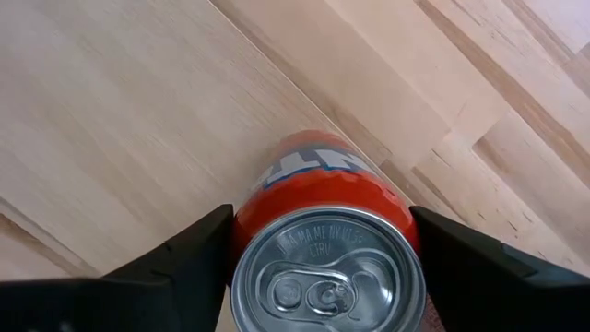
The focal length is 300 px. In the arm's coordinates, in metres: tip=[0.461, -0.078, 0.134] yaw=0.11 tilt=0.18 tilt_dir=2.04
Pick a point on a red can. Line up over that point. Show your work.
Red can: at (328, 273)
Spot straight below the gripper: (329, 216)
Gap right in the image ≈ -0.001 m
Gap up in the image ≈ -0.006 m
Image right, in the arm's axes = (cos(yaw), sin(yaw)) = (cos(0.11), sin(0.11)) = (0.994, 0.110)
Image up, in the arm's axes = (-sin(yaw), cos(yaw)) = (-0.110, 0.994)
Move = gap right × image right + gap up × image up = -0.001 × (0.994, 0.110) + (-0.006) × (-0.110, 0.994) = (0.000, -0.006) m
New position = tip + move = (0.461, -0.078) + (0.000, -0.006) = (0.461, -0.084) m
Length of the move = √(0.000² + (-0.006)²) = 0.006 m
Lined up before the move (within 0.02 m)? 0.006 < 0.02, so yes
